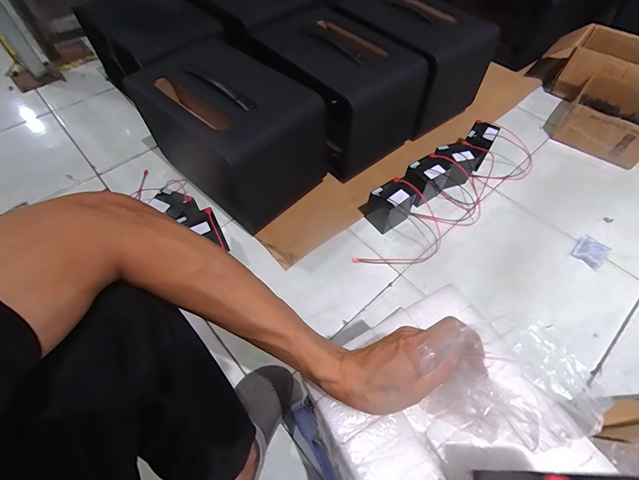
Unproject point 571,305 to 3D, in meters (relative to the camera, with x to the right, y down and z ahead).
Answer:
(0.549, 0.143, 0.709)

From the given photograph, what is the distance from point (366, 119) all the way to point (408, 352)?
62.2 centimetres

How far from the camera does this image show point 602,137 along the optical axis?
92.3cm

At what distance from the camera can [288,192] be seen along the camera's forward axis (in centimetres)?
81.0

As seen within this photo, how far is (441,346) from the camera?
287 millimetres

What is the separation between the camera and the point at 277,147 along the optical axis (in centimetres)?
70.7

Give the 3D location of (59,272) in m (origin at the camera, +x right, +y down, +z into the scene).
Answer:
(-0.154, 0.019, 0.192)

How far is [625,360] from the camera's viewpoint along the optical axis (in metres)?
0.65

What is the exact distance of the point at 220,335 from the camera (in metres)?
0.65

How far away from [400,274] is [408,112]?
17.15 inches

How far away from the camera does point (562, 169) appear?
943mm

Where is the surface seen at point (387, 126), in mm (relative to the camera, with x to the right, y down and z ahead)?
(177, -298, 854)

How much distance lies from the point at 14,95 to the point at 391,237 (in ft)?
4.35

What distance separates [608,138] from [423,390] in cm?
105.0

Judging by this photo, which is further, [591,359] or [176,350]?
[591,359]

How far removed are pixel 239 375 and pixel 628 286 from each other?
0.89 metres

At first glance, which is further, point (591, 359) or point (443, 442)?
point (591, 359)

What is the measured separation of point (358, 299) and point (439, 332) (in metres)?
0.45

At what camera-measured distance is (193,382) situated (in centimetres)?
33.1

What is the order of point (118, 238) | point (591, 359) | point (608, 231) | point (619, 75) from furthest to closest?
point (619, 75) > point (608, 231) > point (591, 359) > point (118, 238)

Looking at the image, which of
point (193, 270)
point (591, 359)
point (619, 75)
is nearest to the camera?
point (193, 270)

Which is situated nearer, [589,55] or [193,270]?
[193,270]

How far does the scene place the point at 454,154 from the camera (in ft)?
2.74
